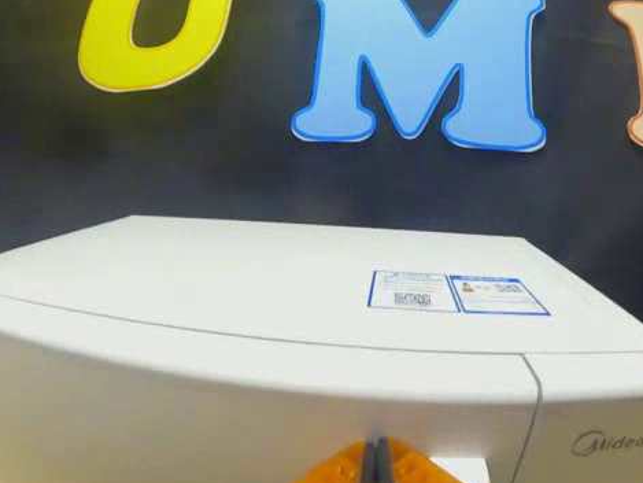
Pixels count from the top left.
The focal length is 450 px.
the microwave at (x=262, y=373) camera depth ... 133 mm
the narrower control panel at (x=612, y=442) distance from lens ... 117 mm
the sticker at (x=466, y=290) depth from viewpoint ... 215 mm
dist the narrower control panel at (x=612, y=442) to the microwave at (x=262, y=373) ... 124 mm
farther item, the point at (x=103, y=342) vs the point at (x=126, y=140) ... The point at (x=126, y=140)
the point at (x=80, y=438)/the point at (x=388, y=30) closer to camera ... The point at (x=80, y=438)
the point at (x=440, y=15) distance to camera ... 538 mm
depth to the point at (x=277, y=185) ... 611 mm
